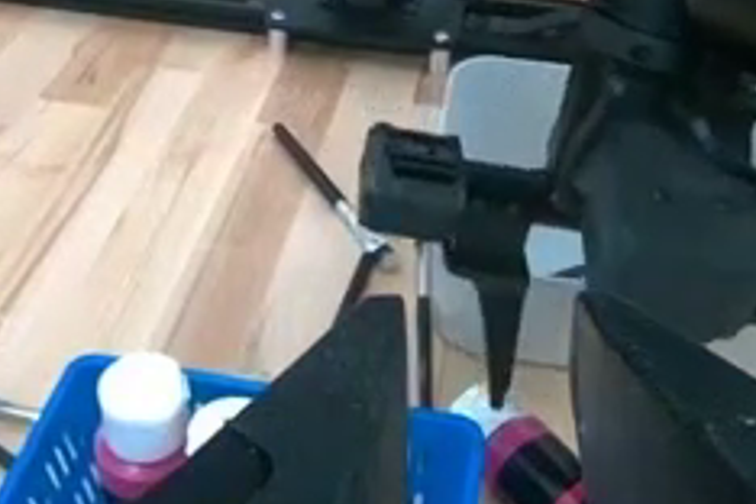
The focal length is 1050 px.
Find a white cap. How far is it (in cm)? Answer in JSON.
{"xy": [147, 392], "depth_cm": 31.8}
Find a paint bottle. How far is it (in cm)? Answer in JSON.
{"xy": [534, 466], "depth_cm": 39.2}
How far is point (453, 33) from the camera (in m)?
0.684
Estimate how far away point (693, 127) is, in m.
0.320
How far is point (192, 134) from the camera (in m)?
0.609
